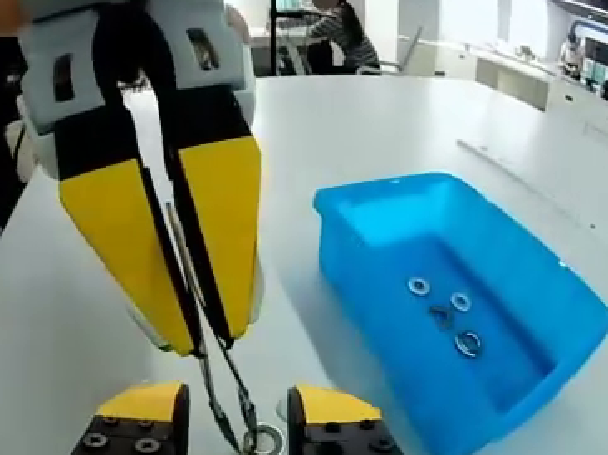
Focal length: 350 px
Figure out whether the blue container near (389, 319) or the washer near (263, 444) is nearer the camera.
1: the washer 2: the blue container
1

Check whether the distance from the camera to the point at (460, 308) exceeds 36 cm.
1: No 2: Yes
1

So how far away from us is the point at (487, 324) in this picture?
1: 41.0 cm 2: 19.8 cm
2

